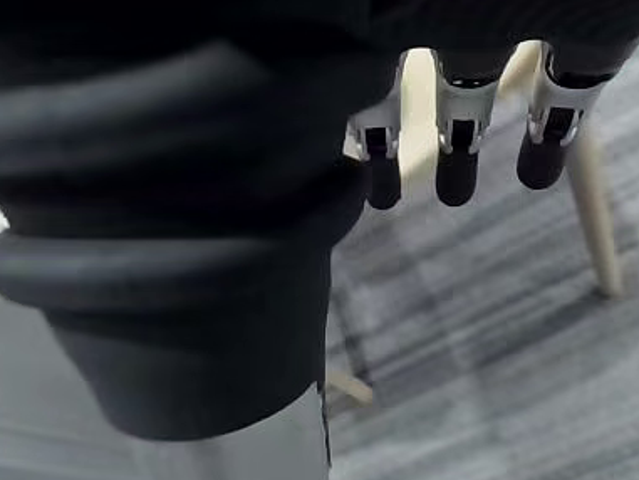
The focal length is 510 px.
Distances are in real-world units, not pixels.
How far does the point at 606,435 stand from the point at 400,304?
1.111ft

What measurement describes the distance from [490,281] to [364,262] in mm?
236

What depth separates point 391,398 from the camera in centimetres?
69.3

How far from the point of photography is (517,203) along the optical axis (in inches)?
28.53

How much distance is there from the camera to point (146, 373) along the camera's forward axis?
63mm

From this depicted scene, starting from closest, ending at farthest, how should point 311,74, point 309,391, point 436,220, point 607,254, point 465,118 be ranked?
point 311,74 → point 309,391 → point 465,118 → point 607,254 → point 436,220

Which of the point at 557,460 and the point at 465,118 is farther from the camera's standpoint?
the point at 557,460

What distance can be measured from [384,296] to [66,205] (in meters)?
0.754

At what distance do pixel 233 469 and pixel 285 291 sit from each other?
28mm

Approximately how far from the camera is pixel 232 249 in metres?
0.057

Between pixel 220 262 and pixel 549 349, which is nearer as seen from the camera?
pixel 220 262

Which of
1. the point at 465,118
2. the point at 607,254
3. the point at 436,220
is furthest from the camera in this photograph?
the point at 436,220

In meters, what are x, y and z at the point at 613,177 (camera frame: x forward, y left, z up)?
(0.656, -0.397, 0.087)

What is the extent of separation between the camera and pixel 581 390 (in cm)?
55.3

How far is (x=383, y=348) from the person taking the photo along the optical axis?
2.444 feet

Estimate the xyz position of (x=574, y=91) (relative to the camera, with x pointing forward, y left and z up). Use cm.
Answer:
(11.9, -6.1, 3.6)

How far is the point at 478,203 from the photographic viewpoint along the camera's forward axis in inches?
30.25

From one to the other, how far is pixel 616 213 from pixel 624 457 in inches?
12.09

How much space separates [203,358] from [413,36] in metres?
0.047

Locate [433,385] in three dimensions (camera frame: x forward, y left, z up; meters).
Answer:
(0.664, -0.155, -0.197)

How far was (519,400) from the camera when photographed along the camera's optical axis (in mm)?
588

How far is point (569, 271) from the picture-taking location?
62.8cm

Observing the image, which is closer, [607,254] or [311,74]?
[311,74]
